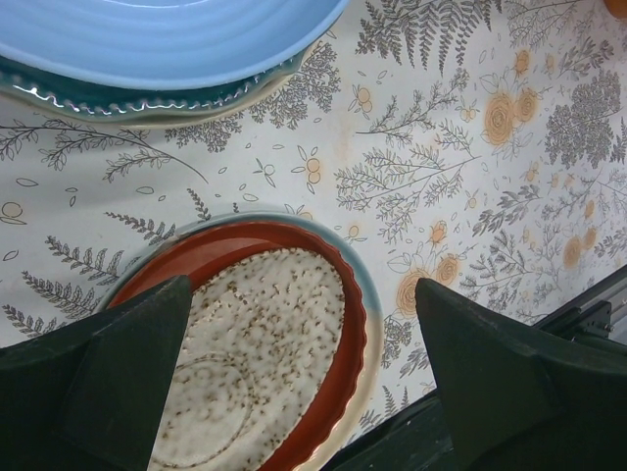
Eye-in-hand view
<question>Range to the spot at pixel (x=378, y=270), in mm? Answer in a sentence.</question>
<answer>From the lens, the spot at pixel (x=378, y=270) is about 297 mm away.</answer>
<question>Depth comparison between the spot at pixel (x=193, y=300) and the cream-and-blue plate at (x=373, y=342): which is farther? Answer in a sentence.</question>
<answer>Of the spot at pixel (x=193, y=300) and the cream-and-blue plate at (x=373, y=342), the camera is farther from the cream-and-blue plate at (x=373, y=342).</answer>
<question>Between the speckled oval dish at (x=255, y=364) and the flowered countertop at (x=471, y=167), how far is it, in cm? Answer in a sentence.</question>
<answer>The Euclidean distance from the flowered countertop at (x=471, y=167) to the speckled oval dish at (x=255, y=364) measures 24.2 cm.</answer>
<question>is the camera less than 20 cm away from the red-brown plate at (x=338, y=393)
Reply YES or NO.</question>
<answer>NO</answer>
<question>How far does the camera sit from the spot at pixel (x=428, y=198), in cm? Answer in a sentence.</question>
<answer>The z-distance from the camera to the spot at pixel (x=428, y=198) is 31.0 cm.</answer>
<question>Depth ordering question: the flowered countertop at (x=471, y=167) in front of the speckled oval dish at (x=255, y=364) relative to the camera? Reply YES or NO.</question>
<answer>NO</answer>
